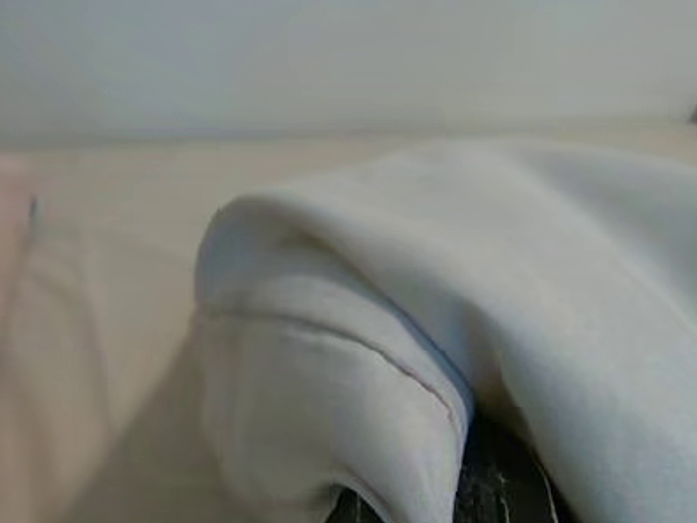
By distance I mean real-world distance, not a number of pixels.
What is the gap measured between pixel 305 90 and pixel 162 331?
40.9 cm

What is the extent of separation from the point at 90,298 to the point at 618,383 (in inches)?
23.97

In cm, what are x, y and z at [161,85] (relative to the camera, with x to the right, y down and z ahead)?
(-21.8, -20.2, 84.8)

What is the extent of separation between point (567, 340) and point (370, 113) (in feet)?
2.89

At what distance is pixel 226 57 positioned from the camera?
0.85 meters

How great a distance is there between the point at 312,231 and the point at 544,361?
0.134ft

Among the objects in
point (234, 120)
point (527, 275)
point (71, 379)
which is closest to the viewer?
point (527, 275)

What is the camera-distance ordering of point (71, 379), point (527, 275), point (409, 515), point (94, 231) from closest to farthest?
point (409, 515) → point (527, 275) → point (71, 379) → point (94, 231)

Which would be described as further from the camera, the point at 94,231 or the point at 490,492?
the point at 94,231

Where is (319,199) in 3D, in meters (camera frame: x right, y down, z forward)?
(-0.004, -0.009, 0.108)

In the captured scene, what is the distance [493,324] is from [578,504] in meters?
0.02

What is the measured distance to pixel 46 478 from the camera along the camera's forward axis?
478mm

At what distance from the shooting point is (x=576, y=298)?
0.09 metres

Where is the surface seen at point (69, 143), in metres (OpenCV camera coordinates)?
(-0.329, -0.137, 0.854)

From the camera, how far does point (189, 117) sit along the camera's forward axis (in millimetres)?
875

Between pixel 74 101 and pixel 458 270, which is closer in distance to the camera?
pixel 458 270

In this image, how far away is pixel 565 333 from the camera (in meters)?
0.08

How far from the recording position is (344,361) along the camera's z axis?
0.08 m

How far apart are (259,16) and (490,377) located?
32.18 inches

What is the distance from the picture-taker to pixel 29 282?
2.093 ft

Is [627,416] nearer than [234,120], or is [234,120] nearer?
[627,416]

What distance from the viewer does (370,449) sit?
73 millimetres

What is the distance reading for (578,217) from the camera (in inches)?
4.79
